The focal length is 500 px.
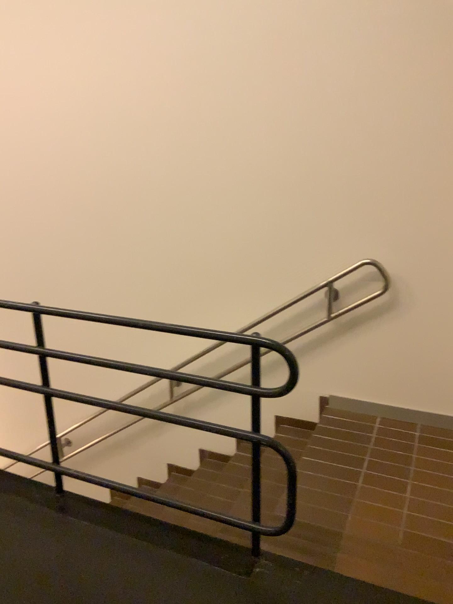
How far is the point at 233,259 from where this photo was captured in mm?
2930

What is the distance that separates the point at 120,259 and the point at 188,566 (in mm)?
1964

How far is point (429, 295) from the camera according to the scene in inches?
98.5

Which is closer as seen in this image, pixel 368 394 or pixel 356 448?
pixel 356 448

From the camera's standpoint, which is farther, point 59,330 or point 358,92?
point 59,330

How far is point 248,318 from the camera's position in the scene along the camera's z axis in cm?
300

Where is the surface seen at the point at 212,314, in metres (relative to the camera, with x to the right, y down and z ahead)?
(-0.08, 0.11, 3.10)

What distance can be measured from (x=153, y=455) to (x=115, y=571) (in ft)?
6.09

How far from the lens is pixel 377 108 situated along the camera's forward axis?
2365 mm

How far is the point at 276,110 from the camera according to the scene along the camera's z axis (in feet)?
8.43

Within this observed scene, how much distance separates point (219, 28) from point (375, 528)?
2.45 meters

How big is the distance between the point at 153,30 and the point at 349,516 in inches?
102

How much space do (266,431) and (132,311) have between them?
1.17 meters

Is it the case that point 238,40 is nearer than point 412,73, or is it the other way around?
point 412,73

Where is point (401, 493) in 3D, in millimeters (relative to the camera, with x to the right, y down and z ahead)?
(762, 858, 2180)

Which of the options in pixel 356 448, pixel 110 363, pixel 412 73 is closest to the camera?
pixel 110 363

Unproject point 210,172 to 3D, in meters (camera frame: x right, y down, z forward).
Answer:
(-0.09, -0.69, 2.83)

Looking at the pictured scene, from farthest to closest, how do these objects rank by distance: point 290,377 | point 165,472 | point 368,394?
1. point 165,472
2. point 368,394
3. point 290,377

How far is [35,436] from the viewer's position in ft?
13.3

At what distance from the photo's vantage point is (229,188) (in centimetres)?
281

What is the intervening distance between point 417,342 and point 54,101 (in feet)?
8.44

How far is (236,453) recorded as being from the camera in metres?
3.16

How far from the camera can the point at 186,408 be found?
3262 millimetres
